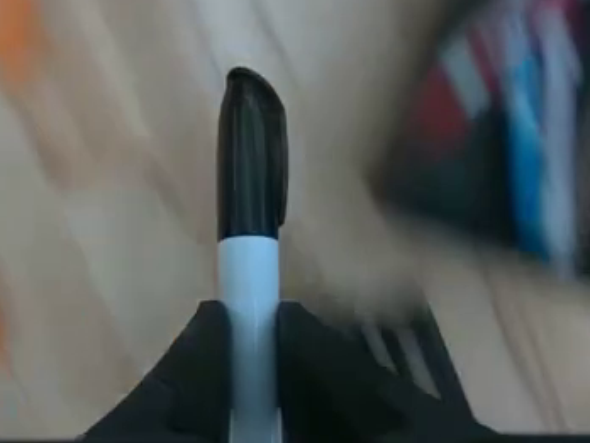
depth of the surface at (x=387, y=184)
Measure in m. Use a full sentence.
The z-distance from the camera to the surface at (x=387, y=184) is 0.238 meters.
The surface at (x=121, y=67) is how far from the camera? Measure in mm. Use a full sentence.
Along the camera's viewing axis, the surface at (x=121, y=67) is 204 millimeters out.
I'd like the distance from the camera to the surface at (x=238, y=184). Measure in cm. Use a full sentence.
The surface at (x=238, y=184) appears at a camera distance of 10.5 centimeters.
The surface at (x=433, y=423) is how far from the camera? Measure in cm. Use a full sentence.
The surface at (x=433, y=423) is at a depth of 6.4 centimeters.
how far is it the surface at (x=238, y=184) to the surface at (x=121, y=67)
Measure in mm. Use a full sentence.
The distance from the surface at (x=238, y=184) to the surface at (x=121, y=67) is 126 millimeters.
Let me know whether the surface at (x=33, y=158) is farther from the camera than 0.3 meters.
nope
